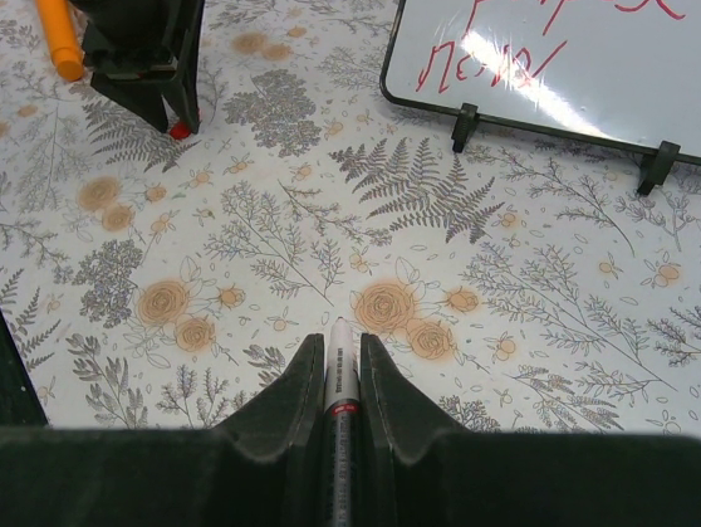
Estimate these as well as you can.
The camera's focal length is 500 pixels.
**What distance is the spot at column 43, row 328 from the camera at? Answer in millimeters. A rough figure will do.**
Close to 379 millimetres.

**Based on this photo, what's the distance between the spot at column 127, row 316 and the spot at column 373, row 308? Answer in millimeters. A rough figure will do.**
My estimate is 190 millimetres.

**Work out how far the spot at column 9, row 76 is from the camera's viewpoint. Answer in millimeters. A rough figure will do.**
I'd estimate 575 millimetres.

